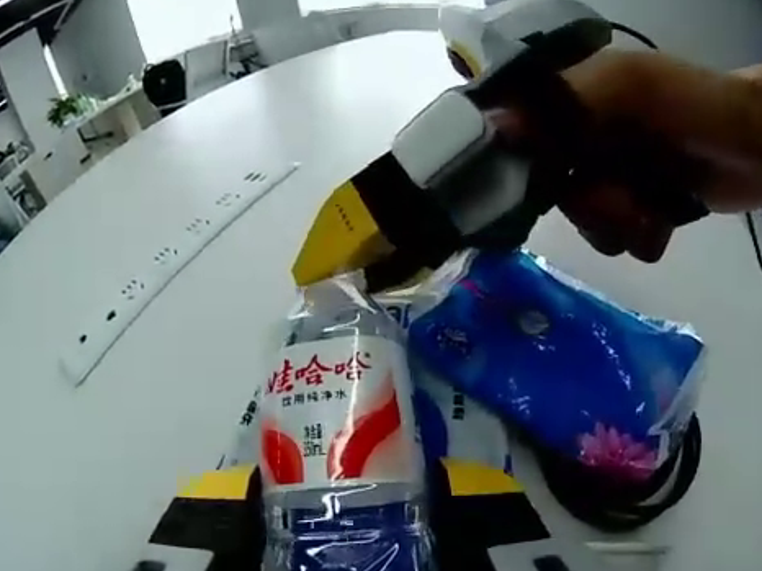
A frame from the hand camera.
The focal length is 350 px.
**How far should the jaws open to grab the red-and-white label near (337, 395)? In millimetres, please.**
It measures about 46mm.

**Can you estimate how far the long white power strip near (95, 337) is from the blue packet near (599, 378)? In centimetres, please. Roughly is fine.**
Somewhere around 33cm.

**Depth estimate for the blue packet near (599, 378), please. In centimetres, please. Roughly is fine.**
11cm or so.

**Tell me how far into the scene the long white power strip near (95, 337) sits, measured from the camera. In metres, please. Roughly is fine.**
0.23m or so.

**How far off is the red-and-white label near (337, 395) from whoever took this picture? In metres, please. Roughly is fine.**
About 0.10m.

